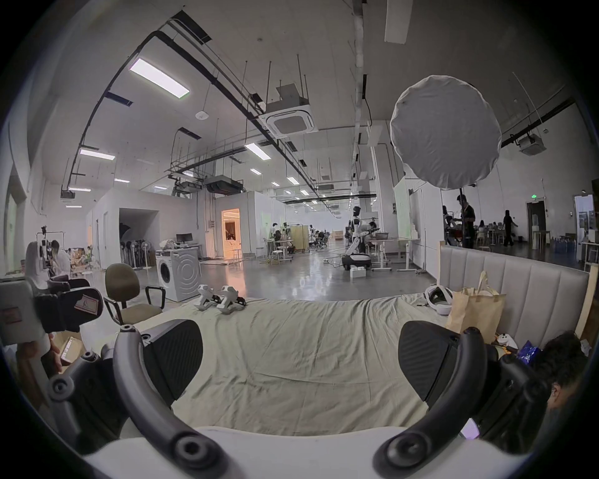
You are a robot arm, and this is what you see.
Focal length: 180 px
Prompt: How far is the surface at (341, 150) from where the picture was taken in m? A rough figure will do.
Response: 7.3 m

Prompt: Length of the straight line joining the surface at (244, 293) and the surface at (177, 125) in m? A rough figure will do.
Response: 6.1 m

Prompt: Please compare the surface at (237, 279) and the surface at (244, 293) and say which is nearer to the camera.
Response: the surface at (244, 293)

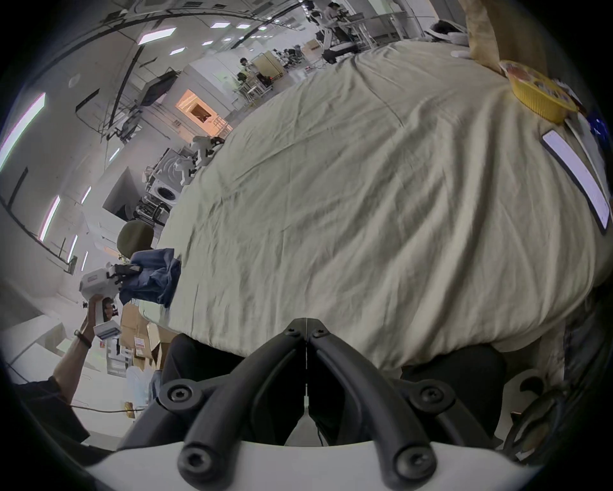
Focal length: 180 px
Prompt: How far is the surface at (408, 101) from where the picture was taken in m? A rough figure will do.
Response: 0.2 m

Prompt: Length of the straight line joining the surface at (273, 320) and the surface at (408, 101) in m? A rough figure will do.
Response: 0.4 m

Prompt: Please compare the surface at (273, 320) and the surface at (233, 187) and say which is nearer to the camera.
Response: the surface at (273, 320)

